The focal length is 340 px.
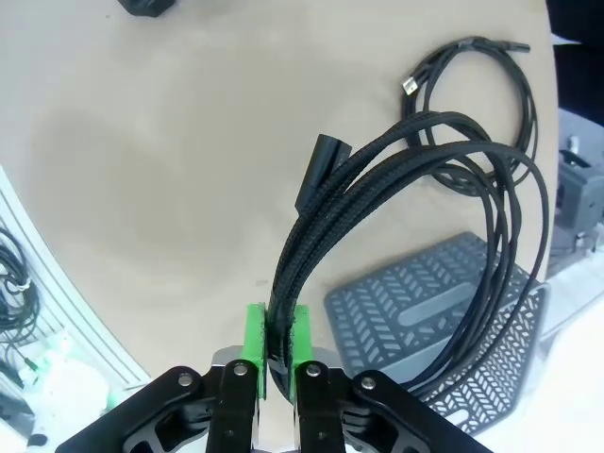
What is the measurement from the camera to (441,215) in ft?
1.165

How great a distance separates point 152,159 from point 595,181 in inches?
60.77

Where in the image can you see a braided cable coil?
(321,220)

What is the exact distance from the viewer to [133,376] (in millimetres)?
577

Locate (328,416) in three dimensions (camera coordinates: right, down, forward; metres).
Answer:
(0.007, 0.047, 0.081)

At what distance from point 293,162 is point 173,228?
0.415 feet

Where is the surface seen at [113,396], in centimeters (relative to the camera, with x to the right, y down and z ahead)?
(-39.4, 33.8, 58.5)

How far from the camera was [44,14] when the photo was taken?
0.182 meters

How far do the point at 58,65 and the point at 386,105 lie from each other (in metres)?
0.291

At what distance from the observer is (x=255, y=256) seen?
13.14 inches

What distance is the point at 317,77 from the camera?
0.264 m

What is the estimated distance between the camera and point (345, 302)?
1.150ft

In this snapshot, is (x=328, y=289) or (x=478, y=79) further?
(x=328, y=289)

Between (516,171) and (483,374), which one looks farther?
(483,374)

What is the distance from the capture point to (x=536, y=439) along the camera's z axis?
2.424 ft

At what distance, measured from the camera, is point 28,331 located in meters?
0.482

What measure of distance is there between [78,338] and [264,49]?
0.571 meters

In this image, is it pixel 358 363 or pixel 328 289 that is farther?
pixel 328 289
